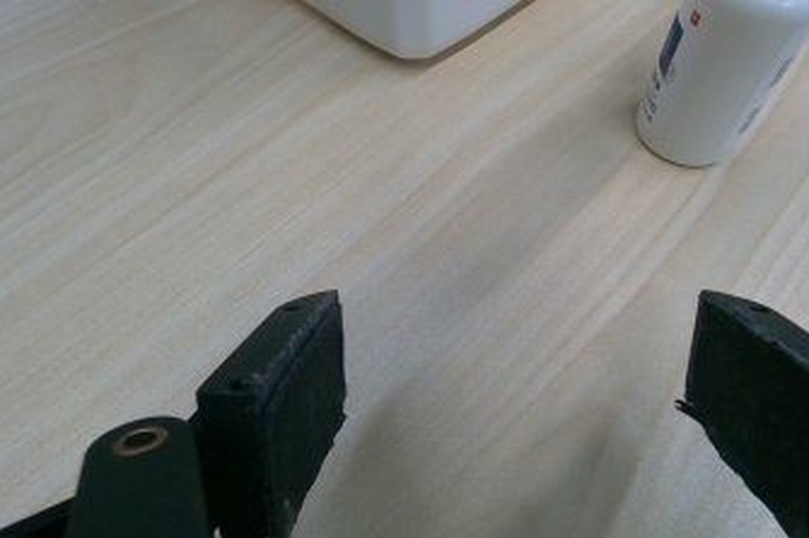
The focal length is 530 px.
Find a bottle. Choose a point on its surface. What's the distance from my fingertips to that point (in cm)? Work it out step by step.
Where the fingertips would meet: at (515, 324), depth ≈ 11.4 cm
Bottle: at (718, 73), depth ≈ 12.8 cm
Ahead = object depth − fingertip depth = 12.8 − 11.4 = 1.4 cm
Right of the fingertips ≈ 5.1 cm
Down from the fingertips ≈ -6.1 cm
Total distance = √(ahead² + right² + down²) = √(1.4² + 5.1² + (-6.1)²) = 8.1 cm
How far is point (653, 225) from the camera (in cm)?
14.7
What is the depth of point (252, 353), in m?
0.072
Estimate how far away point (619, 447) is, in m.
0.118
